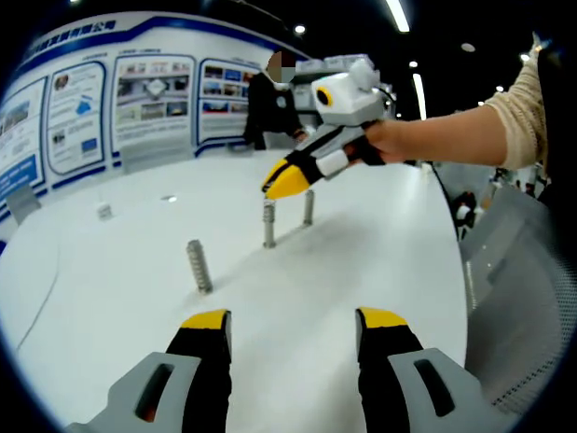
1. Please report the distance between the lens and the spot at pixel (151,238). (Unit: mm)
259 mm
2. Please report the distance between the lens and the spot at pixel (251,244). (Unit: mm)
270 mm
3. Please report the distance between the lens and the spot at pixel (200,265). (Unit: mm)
165 mm
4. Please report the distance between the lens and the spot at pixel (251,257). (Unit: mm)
241 mm
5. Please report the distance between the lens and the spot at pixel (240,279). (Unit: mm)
203 mm
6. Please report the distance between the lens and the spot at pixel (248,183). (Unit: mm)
548 mm
